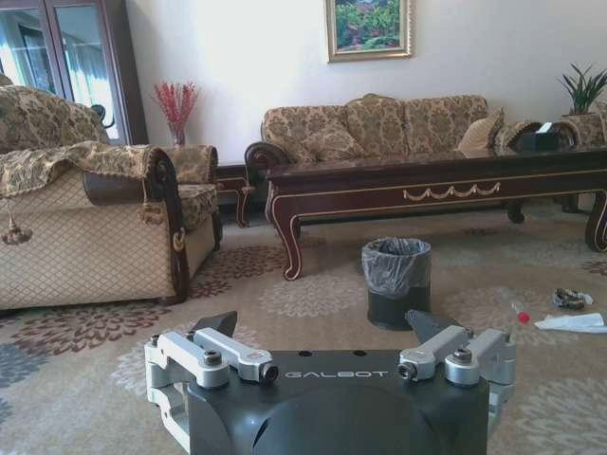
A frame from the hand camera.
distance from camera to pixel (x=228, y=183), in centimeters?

roughly 292 cm

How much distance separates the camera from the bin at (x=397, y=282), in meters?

roughly 1.19 m

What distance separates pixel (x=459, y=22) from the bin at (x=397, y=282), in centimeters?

roughly 334 cm

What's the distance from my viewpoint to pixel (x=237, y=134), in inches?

roughly 143 in

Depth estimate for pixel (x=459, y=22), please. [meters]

roughly 3.47 m

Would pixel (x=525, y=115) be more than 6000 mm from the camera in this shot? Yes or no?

no

